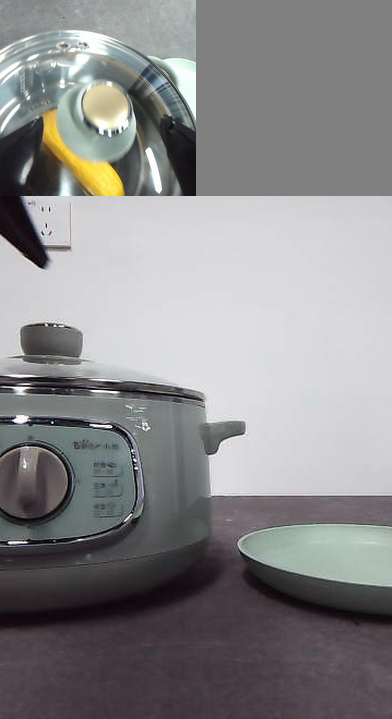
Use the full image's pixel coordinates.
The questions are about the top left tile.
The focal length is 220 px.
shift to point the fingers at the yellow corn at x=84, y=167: left: 2.0 centimetres / down: 10.8 centimetres
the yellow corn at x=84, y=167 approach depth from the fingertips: 8.4 centimetres
